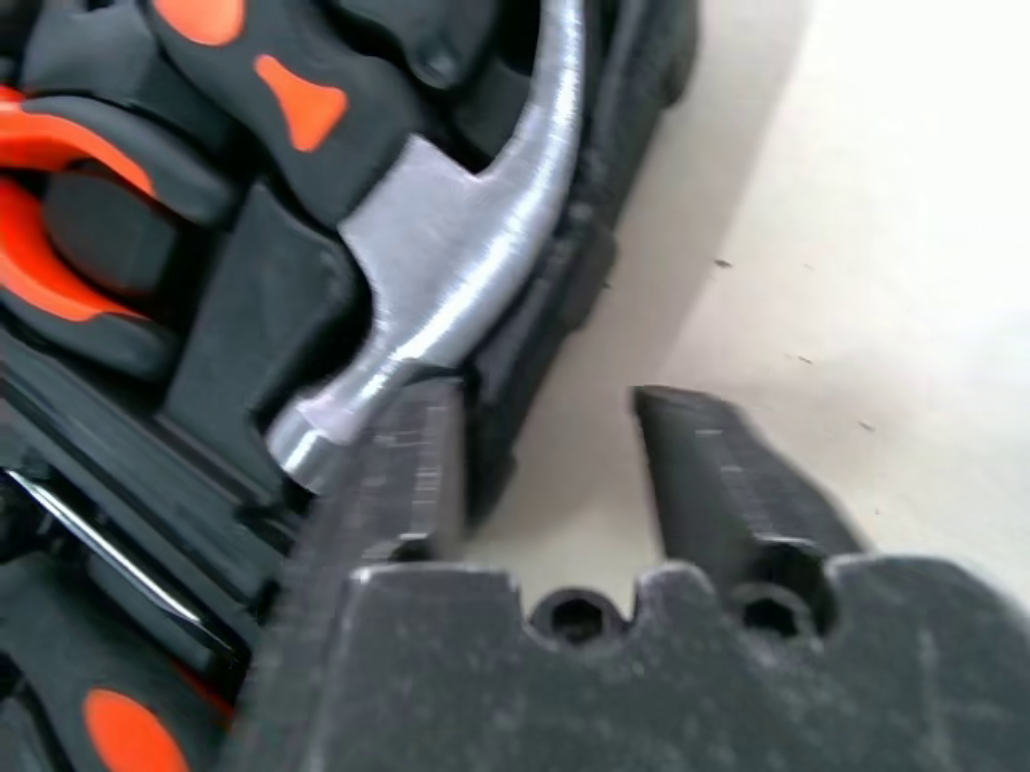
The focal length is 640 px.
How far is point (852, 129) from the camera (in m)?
0.112
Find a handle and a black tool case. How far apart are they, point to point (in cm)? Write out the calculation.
Handle: at (119, 711), depth ≈ 12.6 cm
Black tool case: at (166, 465), depth ≈ 12.2 cm
Difference in the image plane ≈ 5.2 cm
Depth difference = 12.6 − 12.2 = 0.4 cm
Distance = √(difference in the image plane² + depth difference²) = √(5.2² + 0.4²) = 5.2 cm
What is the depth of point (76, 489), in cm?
14.0
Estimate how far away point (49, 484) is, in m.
0.142
